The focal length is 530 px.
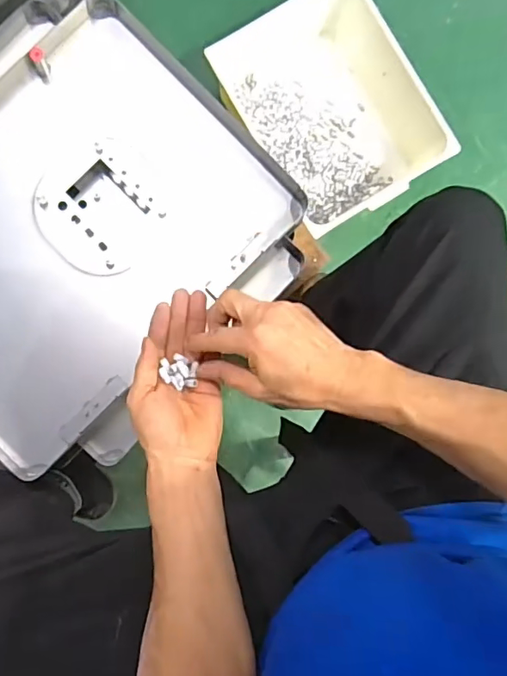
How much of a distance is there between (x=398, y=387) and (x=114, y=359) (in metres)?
0.328

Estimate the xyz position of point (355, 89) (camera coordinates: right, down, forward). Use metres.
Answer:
(0.178, -0.450, 1.023)

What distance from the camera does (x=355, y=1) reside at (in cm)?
92.8

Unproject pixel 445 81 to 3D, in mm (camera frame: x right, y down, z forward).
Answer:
(348, -471, 1058)

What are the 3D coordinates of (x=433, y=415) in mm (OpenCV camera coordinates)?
(130, 59, 403)

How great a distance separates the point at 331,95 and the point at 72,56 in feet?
1.763

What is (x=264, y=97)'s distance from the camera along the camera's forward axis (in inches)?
39.38

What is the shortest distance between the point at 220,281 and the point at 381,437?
260mm

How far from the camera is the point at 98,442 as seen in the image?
2.067 ft

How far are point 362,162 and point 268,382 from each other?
2.347 ft

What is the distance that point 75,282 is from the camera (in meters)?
0.601

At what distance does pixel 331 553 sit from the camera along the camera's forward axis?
1.543 ft

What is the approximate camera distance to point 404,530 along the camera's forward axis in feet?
1.524

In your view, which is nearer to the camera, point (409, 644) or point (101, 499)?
point (409, 644)

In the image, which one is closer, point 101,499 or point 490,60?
point 101,499

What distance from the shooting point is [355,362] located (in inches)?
16.62

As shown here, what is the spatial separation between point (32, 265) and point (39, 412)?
0.171 meters

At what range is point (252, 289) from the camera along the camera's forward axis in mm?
900

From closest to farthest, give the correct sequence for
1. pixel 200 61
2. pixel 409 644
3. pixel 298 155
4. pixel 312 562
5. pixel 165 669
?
1. pixel 409 644
2. pixel 165 669
3. pixel 312 562
4. pixel 200 61
5. pixel 298 155

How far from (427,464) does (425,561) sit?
9.0 cm

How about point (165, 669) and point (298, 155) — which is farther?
point (298, 155)

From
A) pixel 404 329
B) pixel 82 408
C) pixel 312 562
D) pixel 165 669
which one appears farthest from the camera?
pixel 82 408

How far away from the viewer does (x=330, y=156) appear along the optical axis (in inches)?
39.61
